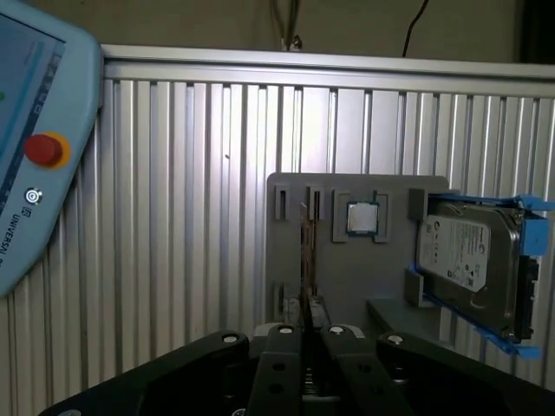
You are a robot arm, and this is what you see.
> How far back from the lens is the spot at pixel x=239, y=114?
37.8 centimetres
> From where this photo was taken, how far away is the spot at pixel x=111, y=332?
39.1 centimetres
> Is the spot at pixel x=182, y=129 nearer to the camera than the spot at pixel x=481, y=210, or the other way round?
the spot at pixel x=481, y=210
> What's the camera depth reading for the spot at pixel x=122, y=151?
37.5 centimetres
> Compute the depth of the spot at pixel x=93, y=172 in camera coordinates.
37.6 centimetres
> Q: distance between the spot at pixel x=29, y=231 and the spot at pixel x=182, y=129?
18.8 centimetres
